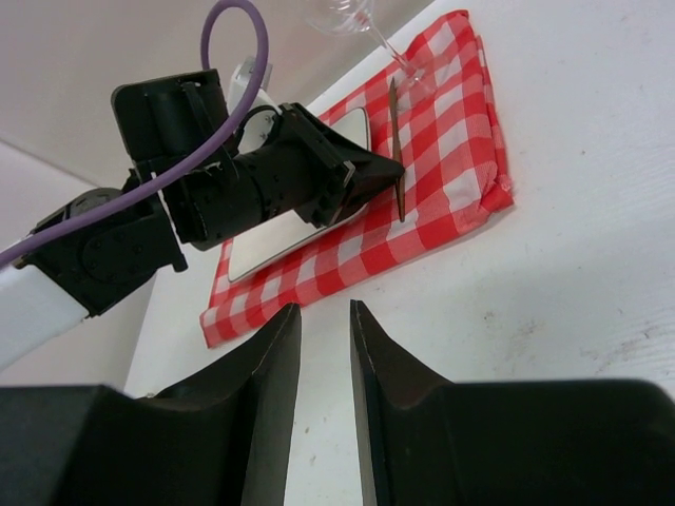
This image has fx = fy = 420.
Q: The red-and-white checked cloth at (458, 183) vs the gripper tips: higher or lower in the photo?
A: higher
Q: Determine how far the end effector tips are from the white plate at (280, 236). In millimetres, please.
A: approximately 365 mm
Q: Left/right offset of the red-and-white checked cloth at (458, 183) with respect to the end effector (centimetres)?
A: right: 10.1 cm
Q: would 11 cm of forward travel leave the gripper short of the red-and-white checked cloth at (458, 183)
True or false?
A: true
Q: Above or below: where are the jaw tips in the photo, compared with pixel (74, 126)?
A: below
